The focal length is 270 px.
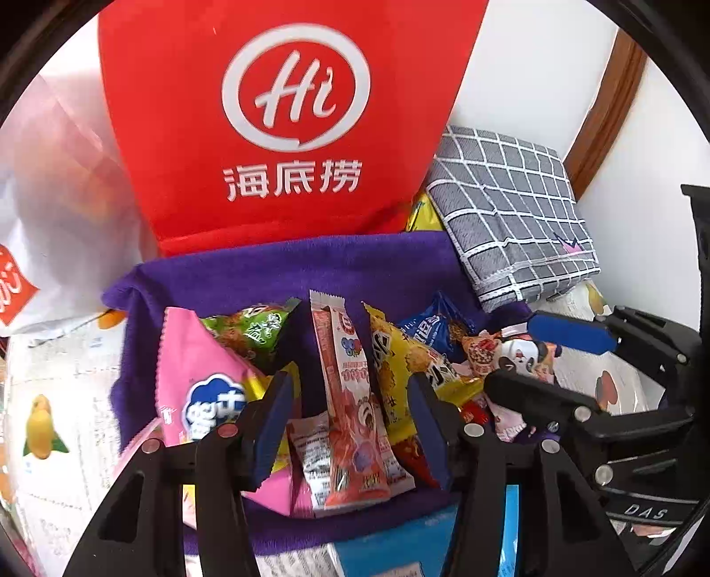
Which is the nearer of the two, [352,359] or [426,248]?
[352,359]

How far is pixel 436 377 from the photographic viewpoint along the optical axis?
0.15 meters

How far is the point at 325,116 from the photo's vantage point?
0.13 m

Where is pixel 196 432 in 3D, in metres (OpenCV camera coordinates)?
(-0.068, 0.054, 0.097)

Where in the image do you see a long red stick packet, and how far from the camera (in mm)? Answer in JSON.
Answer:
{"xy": [351, 400], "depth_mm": 129}

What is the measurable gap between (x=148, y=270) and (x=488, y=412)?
0.920ft

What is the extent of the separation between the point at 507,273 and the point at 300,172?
187mm

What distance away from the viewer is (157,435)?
0.12 meters

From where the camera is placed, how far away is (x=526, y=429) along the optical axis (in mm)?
154

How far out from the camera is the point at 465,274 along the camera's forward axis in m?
0.24

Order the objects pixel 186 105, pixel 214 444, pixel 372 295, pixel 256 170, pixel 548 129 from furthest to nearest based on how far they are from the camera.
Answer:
pixel 548 129, pixel 372 295, pixel 256 170, pixel 186 105, pixel 214 444

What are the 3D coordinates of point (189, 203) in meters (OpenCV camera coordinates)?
(-0.111, -0.073, 0.155)

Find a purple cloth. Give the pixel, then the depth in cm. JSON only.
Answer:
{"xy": [311, 271], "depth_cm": 22.4}

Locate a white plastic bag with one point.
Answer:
(58, 222)

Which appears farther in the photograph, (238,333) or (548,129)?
(548,129)

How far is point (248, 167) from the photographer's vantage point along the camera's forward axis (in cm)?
15.0

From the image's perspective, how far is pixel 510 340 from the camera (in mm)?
165

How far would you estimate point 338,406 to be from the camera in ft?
0.42

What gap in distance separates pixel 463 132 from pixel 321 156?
0.23m

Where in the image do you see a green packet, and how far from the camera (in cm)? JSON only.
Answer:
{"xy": [253, 329], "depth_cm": 14.5}

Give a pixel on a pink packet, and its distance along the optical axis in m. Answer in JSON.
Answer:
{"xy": [195, 391], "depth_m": 0.104}

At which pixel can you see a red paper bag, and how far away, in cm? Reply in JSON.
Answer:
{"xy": [284, 116], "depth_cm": 12.6}

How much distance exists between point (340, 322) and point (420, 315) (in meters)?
0.10
